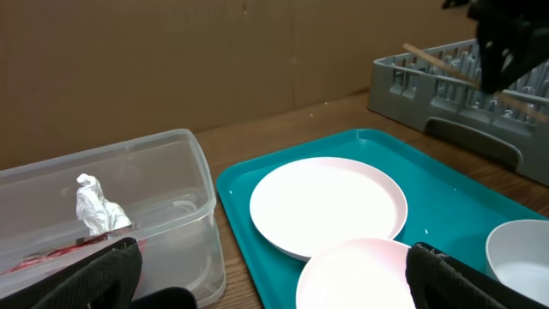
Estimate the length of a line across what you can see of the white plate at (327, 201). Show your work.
Actual size ≈ 18.3 cm
Edge pixels: (254, 222), (397, 186)
Size in the image = √((397 - 254)² + (222 - 186)²) = 147 px
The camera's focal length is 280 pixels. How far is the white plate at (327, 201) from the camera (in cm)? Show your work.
Distance = focal length × actual size / size in the image = 280 × 18.3 / 147 = 34.9 cm
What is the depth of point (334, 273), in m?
0.238
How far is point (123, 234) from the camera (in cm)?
26.4
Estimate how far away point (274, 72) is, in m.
0.611
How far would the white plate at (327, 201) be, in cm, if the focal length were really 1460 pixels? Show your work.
Distance = focal length × actual size / size in the image = 1460 × 18.3 / 147 = 181.8 cm
